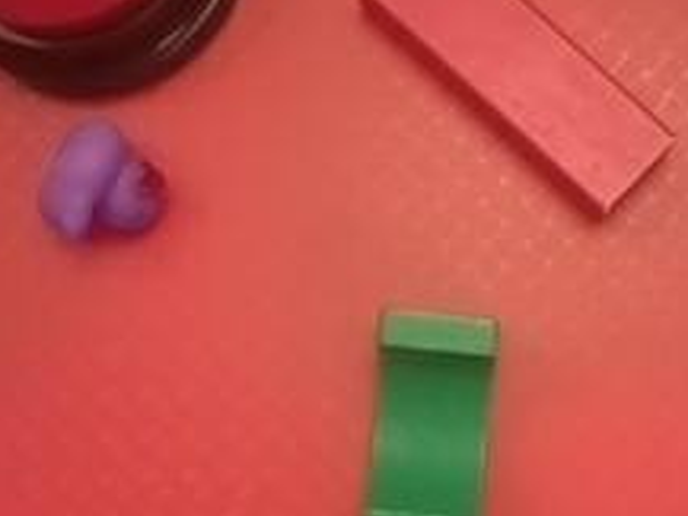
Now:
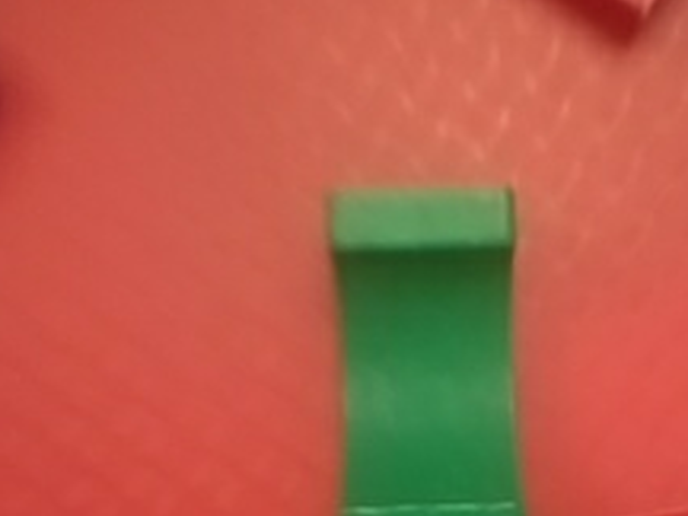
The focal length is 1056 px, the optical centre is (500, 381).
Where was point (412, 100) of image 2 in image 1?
[447, 244]
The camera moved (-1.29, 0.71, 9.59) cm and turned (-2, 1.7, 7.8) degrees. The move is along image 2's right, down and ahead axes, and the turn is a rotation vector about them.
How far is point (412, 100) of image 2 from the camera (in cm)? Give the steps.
Same point in image 1: (447, 244)
Lens distortion: small
Corrected for the turn = (447, 244) rotated by (2, -1.7, -7.8) degrees = (395, 217)
Shift in y = 217 - 100 = 117 px
Pixels from centre = 217 - 381 = -164 px
Depth = (focal length * move down - pixels from centre * move ahead) / shift = (1056 * 0.71 - (-164) * 9.59) / 117 = (749.76 - (-1572.76)) / 117 = 2322.52 / 117 = 19.9 cm
